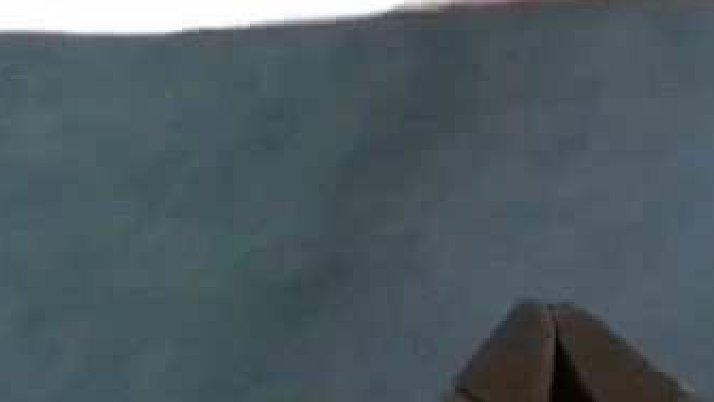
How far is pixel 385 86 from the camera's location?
0.618 ft

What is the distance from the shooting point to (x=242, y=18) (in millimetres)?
188

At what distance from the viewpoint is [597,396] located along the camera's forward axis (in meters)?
0.069

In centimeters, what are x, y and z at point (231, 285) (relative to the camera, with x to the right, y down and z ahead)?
(-3.0, 2.1, 18.1)

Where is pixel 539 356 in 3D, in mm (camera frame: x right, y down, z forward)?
(22, 19, 80)

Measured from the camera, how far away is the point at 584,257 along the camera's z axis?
0.597ft

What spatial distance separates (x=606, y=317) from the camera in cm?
17.9

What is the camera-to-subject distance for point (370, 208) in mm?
185

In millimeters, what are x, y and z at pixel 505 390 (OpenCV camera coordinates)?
(16, 20, 71)

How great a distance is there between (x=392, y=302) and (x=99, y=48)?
0.318ft

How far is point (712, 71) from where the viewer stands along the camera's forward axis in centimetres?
18.9

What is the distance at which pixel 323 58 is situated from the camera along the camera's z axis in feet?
0.618

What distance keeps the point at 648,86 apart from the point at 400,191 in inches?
3.07

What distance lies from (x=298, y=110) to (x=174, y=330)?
0.063 meters

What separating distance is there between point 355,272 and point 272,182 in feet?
0.103

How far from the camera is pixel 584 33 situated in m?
0.191

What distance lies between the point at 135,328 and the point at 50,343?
1.9cm

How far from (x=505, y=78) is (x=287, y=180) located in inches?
2.57
